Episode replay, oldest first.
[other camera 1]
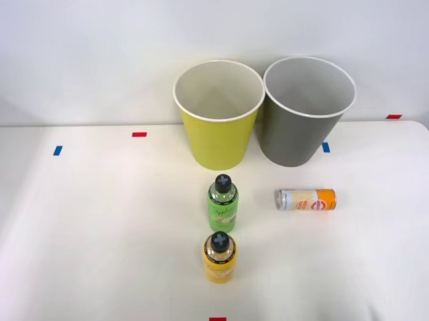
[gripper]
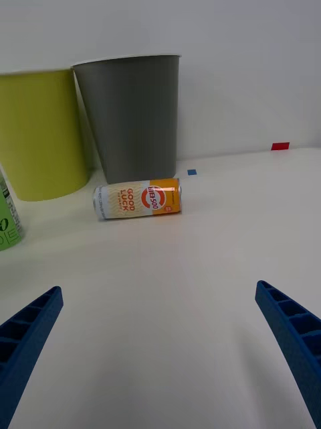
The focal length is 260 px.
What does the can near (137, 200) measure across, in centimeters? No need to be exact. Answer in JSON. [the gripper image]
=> {"answer_cm": 5}
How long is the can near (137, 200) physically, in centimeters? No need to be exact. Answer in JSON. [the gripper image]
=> {"answer_cm": 13}
